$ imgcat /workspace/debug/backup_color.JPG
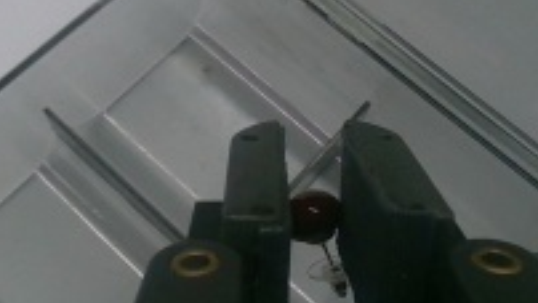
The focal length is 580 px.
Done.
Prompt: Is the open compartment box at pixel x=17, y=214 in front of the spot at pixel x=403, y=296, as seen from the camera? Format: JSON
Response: {"value": false}

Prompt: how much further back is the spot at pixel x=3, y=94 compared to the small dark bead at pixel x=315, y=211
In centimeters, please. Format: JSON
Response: {"value_cm": 3.4}

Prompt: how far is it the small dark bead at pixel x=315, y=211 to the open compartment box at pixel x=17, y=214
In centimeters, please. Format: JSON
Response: {"value_cm": 10.0}

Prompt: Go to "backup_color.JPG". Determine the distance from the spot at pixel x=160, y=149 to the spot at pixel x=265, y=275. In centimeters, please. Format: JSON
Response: {"value_cm": 9.9}

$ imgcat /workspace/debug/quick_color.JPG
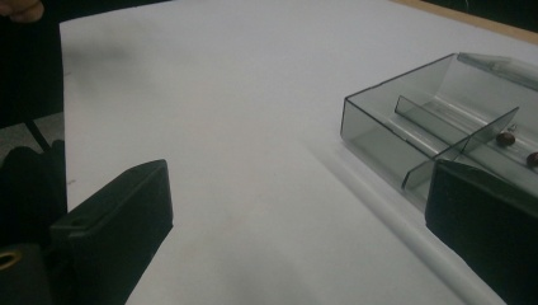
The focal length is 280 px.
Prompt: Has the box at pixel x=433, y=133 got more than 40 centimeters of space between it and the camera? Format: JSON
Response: {"value": false}

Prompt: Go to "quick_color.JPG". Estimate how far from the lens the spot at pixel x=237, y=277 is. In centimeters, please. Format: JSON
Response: {"value_cm": 15.0}

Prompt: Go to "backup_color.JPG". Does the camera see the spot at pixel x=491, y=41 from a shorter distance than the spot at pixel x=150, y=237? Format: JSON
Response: {"value": false}

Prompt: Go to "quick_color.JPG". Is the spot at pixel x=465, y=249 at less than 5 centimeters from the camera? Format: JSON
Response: {"value": false}

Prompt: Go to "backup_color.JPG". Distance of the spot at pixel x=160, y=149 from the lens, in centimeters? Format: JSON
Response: {"value_cm": 16.6}

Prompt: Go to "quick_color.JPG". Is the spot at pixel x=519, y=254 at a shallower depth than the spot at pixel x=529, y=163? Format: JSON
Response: {"value": true}

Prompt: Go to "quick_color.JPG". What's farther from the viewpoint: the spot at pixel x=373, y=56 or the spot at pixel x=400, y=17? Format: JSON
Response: {"value": "spot at pixel x=400, y=17"}

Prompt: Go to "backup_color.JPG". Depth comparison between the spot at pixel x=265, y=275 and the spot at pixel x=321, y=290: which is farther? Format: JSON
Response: {"value": "spot at pixel x=321, y=290"}

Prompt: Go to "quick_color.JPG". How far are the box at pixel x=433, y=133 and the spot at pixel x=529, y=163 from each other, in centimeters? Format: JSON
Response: {"value_cm": 6.3}

